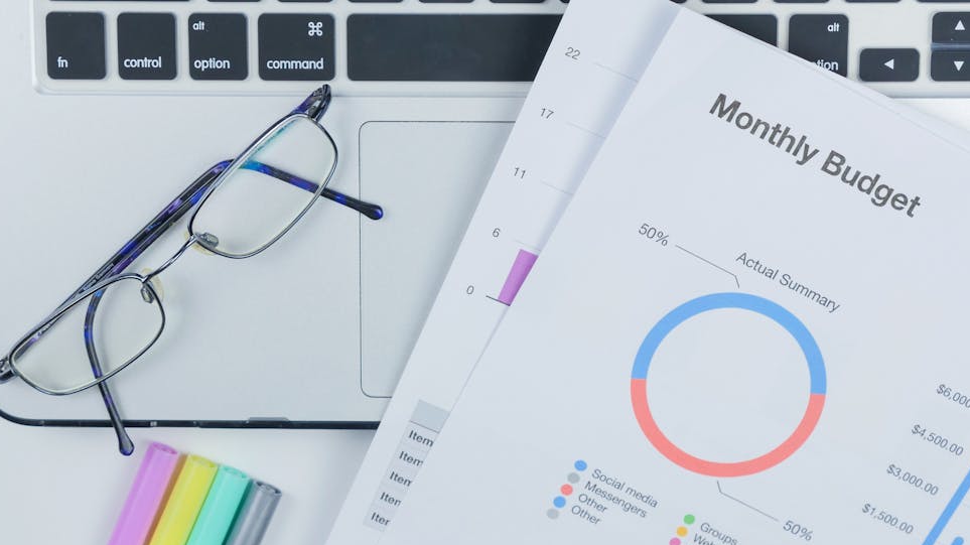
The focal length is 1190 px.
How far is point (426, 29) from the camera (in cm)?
31.0
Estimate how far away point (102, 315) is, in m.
0.324
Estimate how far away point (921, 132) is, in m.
0.301
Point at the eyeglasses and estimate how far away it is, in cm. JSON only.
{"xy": [215, 229], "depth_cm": 31.8}
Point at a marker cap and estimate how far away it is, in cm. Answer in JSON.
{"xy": [179, 513], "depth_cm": 33.2}
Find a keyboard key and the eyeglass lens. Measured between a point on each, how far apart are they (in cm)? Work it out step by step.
Keyboard key: pixel (448, 46), depth: about 31.1 cm
Eyeglass lens: pixel (109, 333), depth: about 32.4 cm
Gap across the image: about 11.9 cm
Depth gap = 32.4 - 31.1 = 1.3 cm
Total distance = sqrt(gap across the image^2 + depth gap^2) = sqrt(11.9^2 + 1.3^2) = 12.0 cm
